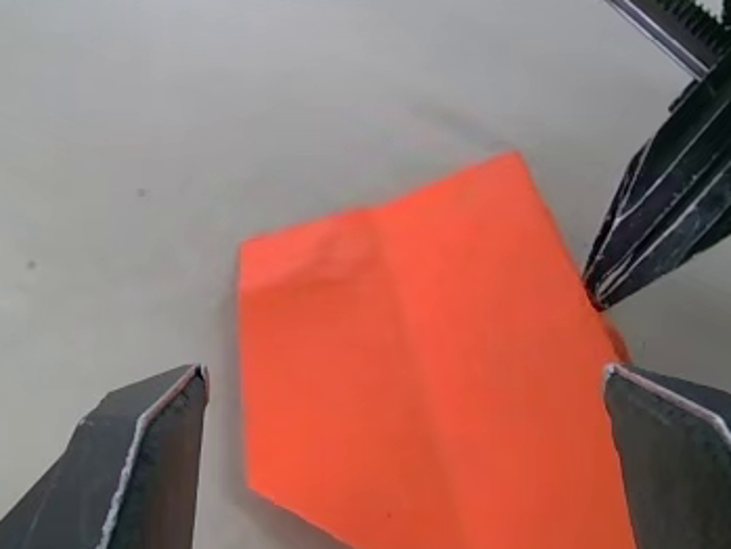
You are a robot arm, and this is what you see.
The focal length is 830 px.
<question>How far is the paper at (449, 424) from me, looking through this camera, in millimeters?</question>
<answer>152</answer>
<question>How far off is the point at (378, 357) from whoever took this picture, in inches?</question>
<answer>6.5</answer>
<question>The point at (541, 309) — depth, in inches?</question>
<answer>7.5</answer>
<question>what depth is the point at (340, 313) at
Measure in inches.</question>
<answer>7.2</answer>
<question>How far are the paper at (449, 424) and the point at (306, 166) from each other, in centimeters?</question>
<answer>11.5</answer>
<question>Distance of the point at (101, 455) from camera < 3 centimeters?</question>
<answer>no</answer>
